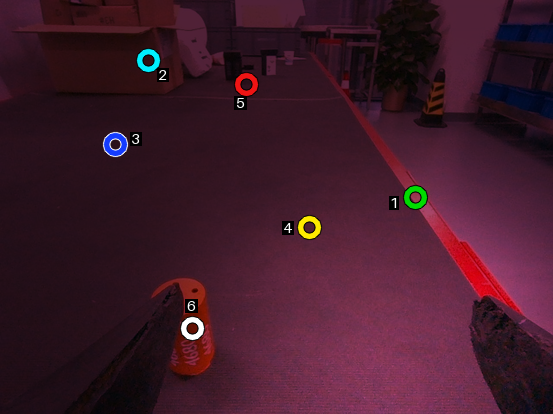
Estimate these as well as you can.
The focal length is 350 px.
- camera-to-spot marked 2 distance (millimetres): 1341
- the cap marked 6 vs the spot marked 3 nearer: cap marked 6
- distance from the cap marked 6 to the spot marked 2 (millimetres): 1348
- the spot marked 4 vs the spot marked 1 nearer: spot marked 4
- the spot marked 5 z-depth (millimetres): 1647
